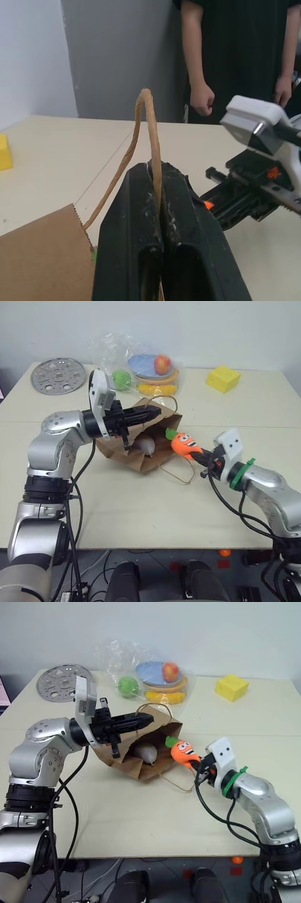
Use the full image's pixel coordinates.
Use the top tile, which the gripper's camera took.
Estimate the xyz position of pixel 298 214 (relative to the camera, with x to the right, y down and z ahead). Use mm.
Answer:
(119, 52, 207)

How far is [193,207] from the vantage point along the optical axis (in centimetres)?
6.6

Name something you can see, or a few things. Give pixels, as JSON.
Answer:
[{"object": "person", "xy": [237, 56]}]

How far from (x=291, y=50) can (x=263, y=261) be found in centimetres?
92.8

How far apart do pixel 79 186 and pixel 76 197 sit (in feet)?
0.109

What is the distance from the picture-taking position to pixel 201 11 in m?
0.871

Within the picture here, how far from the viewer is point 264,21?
0.889m

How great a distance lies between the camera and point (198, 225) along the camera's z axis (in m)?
0.061

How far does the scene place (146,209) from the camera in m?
0.064

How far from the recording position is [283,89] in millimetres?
979

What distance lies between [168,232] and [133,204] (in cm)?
1.1

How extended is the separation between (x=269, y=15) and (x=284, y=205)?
2.952 ft

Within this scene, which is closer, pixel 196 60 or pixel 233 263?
pixel 233 263

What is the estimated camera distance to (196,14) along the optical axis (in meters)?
0.866

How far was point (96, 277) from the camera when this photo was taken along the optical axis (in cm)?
5.5

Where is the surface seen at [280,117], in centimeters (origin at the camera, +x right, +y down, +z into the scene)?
(9.7, -2.5, 19.3)

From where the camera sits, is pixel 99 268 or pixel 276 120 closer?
pixel 99 268

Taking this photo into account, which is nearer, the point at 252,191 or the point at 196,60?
the point at 252,191
